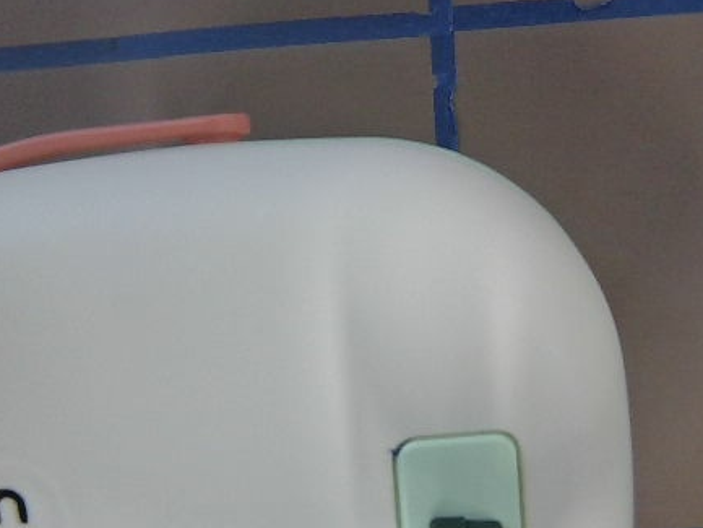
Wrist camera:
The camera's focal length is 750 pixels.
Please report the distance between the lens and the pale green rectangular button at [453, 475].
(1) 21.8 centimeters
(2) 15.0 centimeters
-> (2) 15.0 centimeters
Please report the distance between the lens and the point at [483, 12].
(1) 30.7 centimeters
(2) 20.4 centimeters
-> (1) 30.7 centimeters
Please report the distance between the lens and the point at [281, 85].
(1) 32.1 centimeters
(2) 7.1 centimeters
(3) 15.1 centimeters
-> (1) 32.1 centimeters
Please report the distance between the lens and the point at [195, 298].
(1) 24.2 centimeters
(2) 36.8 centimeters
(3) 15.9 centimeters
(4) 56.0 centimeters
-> (3) 15.9 centimeters
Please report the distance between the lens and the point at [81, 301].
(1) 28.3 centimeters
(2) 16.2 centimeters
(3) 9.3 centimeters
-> (2) 16.2 centimeters
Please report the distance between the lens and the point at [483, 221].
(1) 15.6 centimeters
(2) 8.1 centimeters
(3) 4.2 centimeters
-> (1) 15.6 centimeters
